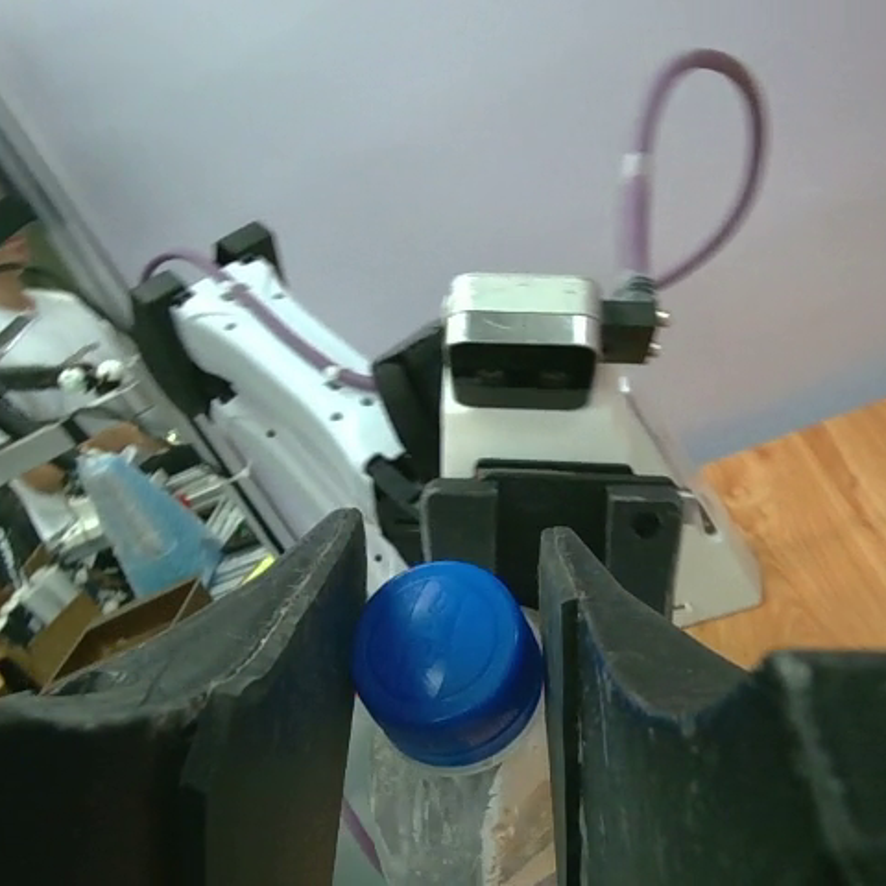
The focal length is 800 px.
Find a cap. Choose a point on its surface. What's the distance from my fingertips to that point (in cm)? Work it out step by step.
Where the fingertips would meet: at (453, 534), depth: about 14.9 cm
Cap: at (445, 654), depth: about 12.2 cm
Forward = object depth - fingertip depth = 12.2 - 14.9 = -2.7 cm
Right of the fingertips: about 0.0 cm
Down from the fingertips: about 1.5 cm
Total distance = sqrt(forward^2 + right^2 + down^2) = sqrt((-2.7)^2 + 0.0^2 + 1.5^2) = 3.1 cm
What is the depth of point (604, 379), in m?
0.238
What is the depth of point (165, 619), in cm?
96.6
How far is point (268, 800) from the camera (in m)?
0.084
